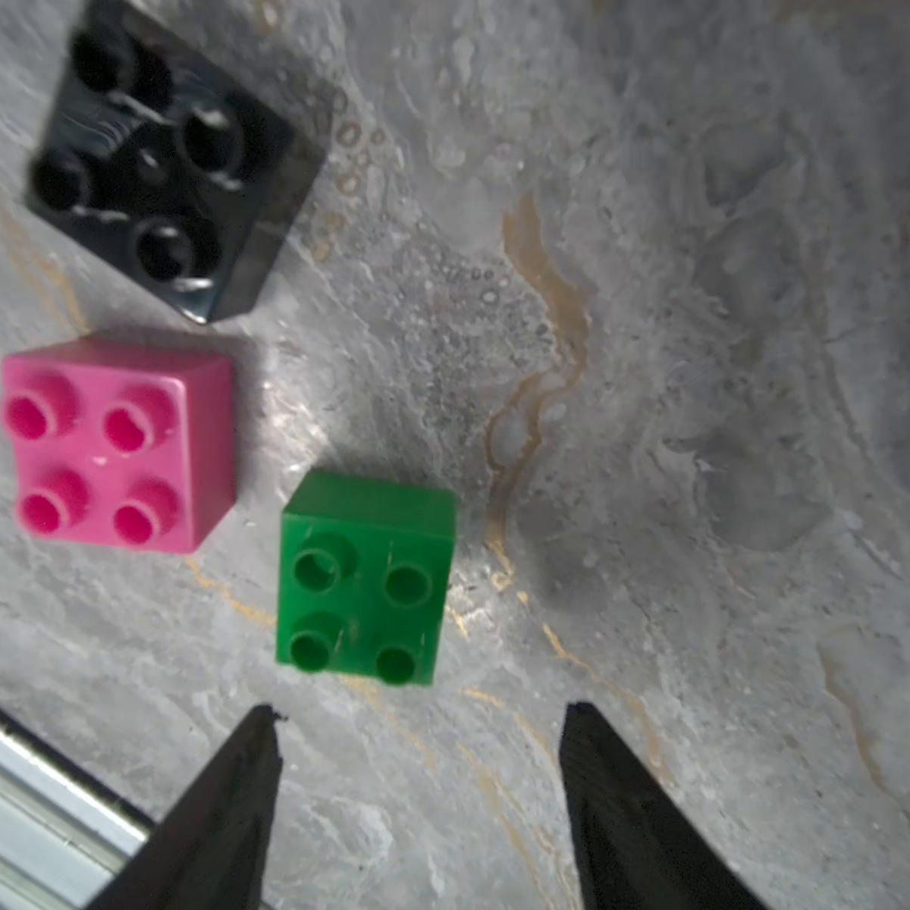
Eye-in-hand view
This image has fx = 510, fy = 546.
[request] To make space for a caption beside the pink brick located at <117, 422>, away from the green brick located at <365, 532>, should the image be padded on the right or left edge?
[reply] left
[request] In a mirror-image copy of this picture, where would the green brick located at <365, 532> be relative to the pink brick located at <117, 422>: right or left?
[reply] left
